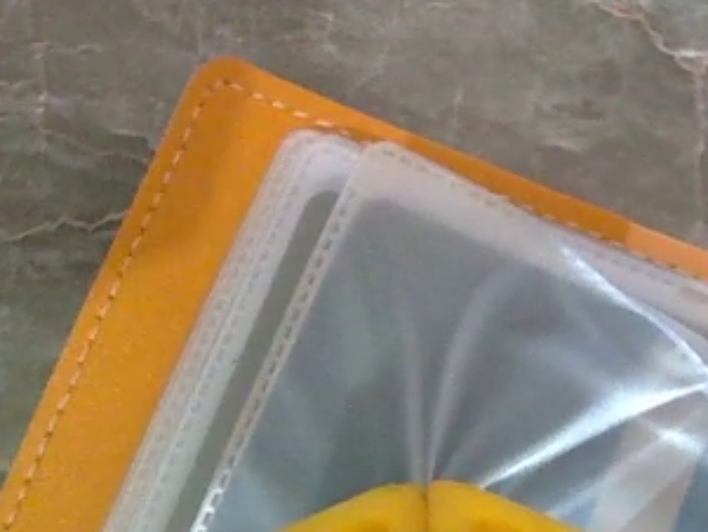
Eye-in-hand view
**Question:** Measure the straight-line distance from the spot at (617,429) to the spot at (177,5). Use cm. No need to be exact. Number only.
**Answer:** 8

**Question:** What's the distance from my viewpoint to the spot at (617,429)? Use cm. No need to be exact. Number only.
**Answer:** 10

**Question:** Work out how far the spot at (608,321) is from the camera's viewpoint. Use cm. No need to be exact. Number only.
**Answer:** 11

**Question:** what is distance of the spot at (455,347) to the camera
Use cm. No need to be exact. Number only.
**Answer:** 11

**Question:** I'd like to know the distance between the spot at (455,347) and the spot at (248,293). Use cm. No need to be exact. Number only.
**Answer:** 3

